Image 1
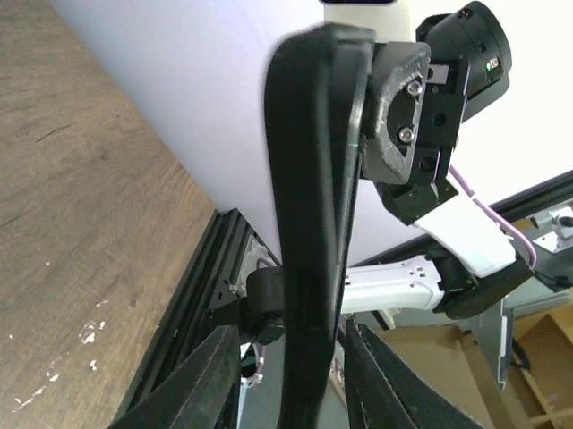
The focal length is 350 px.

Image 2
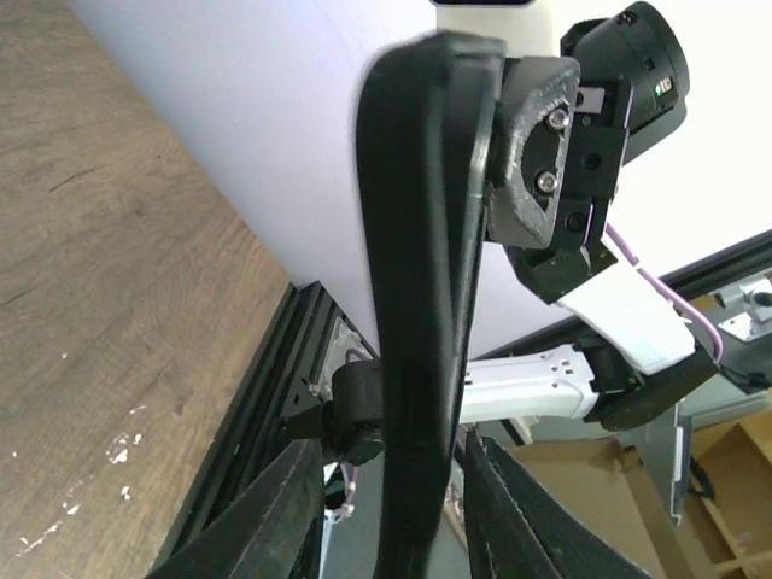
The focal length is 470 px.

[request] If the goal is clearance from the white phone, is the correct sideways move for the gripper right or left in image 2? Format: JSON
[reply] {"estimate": "left"}
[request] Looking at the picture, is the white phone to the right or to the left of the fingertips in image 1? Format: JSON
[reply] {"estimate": "right"}
